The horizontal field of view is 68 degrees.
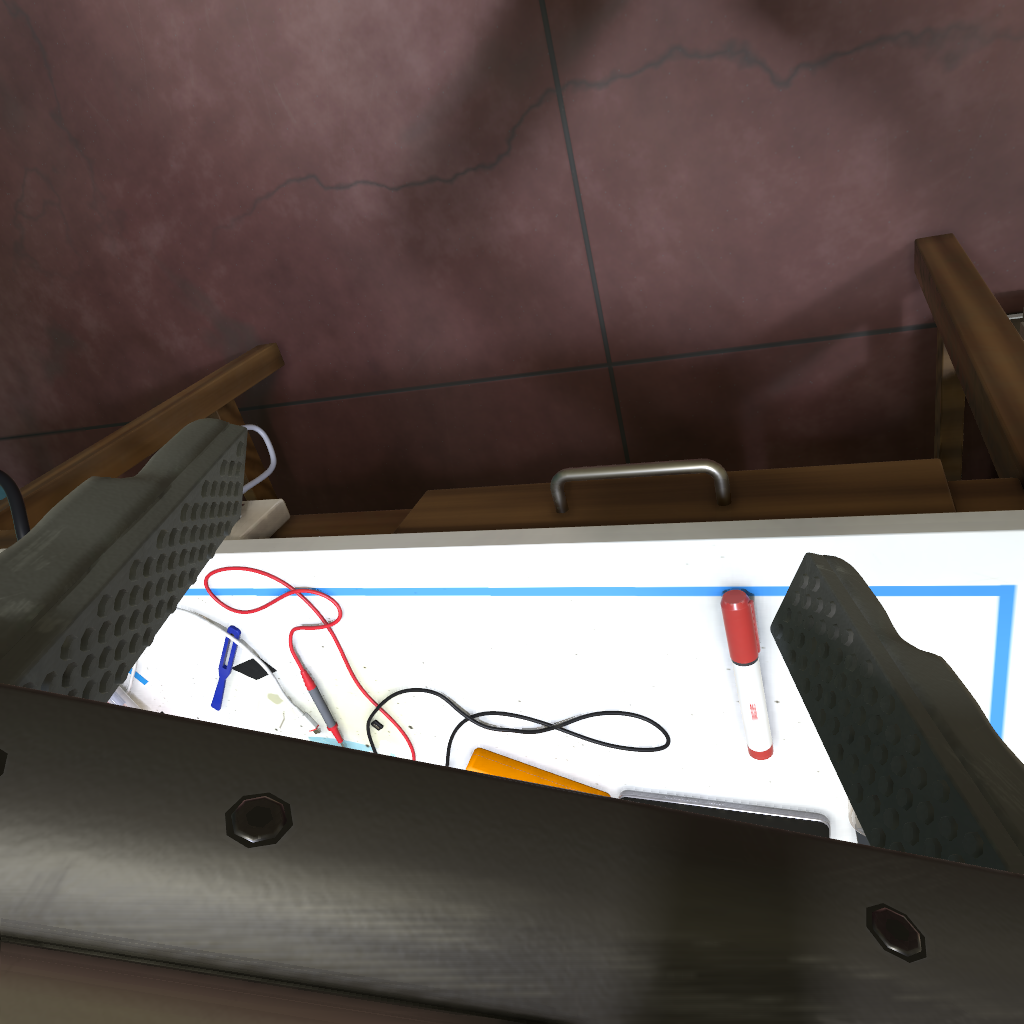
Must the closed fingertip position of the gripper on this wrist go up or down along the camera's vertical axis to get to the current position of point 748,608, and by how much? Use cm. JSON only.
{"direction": "down", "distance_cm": 5.5}

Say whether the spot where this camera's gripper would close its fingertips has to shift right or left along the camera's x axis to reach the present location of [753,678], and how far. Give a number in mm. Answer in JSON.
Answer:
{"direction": "right", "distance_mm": 153}

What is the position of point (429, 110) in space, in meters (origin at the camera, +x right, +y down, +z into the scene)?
(-0.120, -0.584, 1.110)

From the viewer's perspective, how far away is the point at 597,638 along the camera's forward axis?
53.8cm

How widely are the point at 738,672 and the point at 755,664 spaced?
0.012 metres

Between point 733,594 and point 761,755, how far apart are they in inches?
5.16

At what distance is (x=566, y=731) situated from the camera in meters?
0.595

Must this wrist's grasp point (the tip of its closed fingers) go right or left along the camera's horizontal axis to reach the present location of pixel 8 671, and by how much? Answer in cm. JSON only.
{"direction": "left", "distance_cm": 5.5}

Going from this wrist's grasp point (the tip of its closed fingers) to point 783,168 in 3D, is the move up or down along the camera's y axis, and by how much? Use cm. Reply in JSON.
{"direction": "up", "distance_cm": 45.9}

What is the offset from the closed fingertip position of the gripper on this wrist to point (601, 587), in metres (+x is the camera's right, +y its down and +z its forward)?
(0.058, 0.046, 0.360)

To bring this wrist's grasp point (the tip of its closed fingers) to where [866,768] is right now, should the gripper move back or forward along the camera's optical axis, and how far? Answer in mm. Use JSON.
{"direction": "back", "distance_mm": 35}

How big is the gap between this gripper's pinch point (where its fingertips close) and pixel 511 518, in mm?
436

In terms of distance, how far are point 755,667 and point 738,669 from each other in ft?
0.035

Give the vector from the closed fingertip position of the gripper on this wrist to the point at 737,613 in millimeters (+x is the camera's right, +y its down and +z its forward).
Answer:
(136, 58, 315)

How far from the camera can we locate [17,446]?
1796mm

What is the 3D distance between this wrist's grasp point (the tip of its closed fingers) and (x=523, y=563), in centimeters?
37.2

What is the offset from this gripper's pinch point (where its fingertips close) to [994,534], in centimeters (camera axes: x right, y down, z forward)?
(25.7, 0.8, 25.8)

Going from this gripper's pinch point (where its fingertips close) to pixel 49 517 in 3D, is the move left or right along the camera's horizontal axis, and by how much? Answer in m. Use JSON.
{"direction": "left", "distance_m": 0.065}

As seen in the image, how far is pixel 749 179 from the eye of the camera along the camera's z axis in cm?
102.8

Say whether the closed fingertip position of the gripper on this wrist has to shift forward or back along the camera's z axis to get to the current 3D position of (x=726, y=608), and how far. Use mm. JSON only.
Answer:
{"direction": "forward", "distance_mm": 317}
